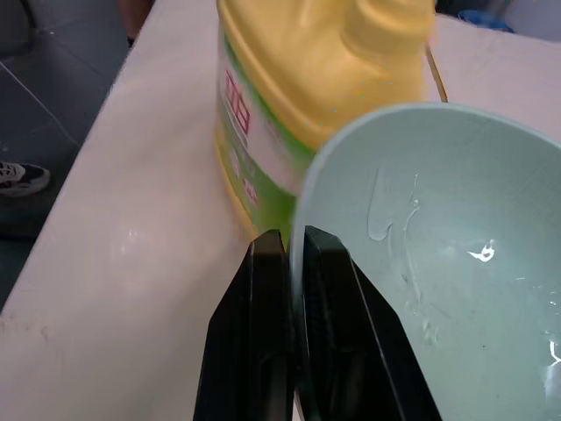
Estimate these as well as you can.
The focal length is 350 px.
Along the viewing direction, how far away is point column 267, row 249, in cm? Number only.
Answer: 8
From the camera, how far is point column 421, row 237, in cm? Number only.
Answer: 15
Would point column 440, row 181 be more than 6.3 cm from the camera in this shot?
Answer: yes
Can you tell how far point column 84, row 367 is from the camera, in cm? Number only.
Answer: 18
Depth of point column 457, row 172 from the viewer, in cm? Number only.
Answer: 14
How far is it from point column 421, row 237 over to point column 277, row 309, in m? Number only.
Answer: 0.10
